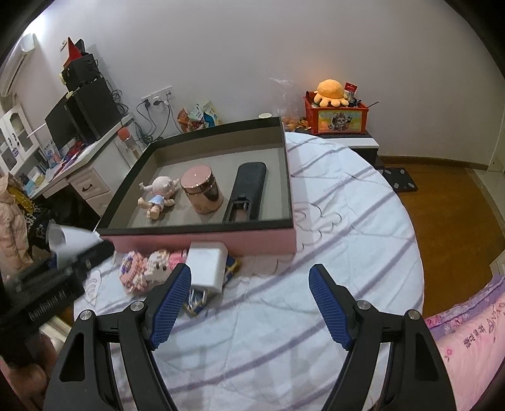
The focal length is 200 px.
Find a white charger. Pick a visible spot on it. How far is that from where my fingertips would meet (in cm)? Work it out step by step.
Where the fingertips would meet: pixel (250, 270), depth ≈ 12.9 cm
White charger: pixel (205, 260), depth ≈ 18.1 cm
Ahead = object depth − fingertip depth = 18.1 − 12.9 = 5.2 cm
Right of the fingertips ≈ -4.2 cm
Down from the fingertips ≈ 0.5 cm
Straight-line distance = √(ahead² + right² + down²) = √(5.2² + (-4.2)² + 0.5²) = 6.7 cm
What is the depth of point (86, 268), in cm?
11.0
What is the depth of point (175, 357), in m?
0.147
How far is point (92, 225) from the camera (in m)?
1.433
